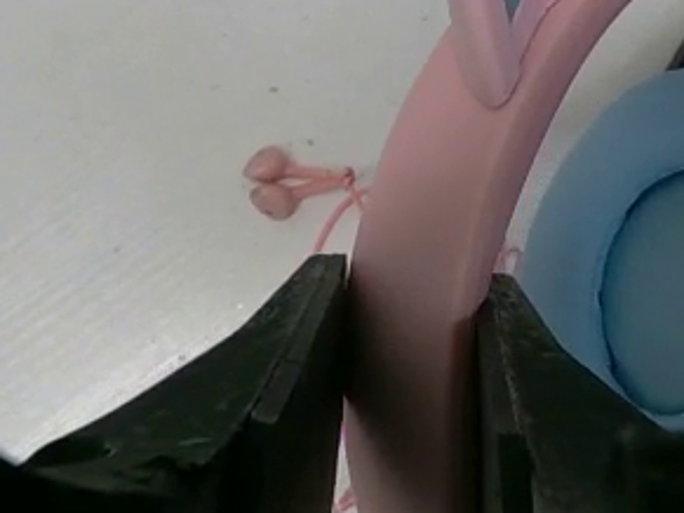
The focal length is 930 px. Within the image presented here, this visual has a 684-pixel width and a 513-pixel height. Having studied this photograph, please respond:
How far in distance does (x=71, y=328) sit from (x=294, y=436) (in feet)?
0.909

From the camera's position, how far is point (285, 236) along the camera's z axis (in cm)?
37.1

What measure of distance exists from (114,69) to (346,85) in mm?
93

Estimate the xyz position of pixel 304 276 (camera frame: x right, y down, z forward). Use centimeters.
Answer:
(-0.5, 0.3, 13.9)

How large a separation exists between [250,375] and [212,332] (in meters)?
0.269

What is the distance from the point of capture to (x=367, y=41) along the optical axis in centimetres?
38.2

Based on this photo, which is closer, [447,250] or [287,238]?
[447,250]

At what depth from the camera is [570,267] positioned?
17.7 centimetres

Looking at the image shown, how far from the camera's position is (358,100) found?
378mm

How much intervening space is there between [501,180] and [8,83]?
0.969 feet

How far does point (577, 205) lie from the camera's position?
17.9cm

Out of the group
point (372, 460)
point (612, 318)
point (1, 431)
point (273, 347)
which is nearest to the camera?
point (273, 347)

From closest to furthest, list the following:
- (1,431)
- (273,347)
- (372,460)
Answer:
(273,347) < (372,460) < (1,431)

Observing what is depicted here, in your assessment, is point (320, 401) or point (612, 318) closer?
point (320, 401)

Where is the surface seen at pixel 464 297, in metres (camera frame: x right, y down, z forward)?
(0.017, 0.006, 0.126)

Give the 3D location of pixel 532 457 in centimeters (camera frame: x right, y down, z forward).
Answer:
(1.5, 1.6, 7.3)

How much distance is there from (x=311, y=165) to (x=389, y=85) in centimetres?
4.7

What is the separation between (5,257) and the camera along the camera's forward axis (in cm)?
36.5

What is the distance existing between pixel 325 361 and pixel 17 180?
0.277m

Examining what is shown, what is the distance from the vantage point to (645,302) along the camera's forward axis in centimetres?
16.9

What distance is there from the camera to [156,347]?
0.363 metres

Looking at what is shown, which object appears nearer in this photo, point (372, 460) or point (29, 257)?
point (372, 460)

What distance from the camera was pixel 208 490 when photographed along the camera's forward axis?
6.9 centimetres
